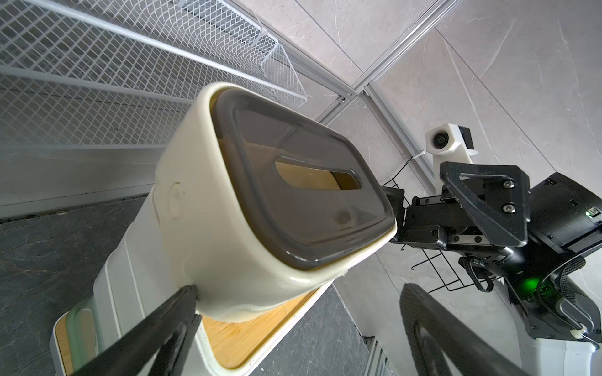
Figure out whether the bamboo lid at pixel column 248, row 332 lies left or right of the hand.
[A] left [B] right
[A] left
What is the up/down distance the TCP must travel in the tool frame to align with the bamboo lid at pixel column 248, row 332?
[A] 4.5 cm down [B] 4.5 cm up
[A] 4.5 cm down
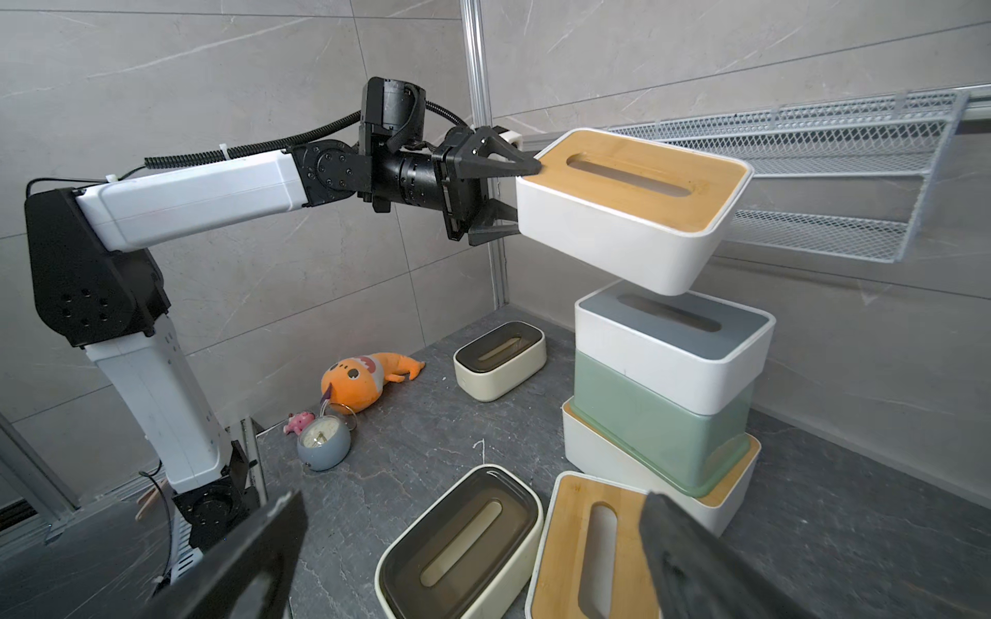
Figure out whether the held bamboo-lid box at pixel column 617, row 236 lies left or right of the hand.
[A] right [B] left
[A] right
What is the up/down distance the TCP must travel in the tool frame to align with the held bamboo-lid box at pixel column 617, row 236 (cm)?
1.1 cm up
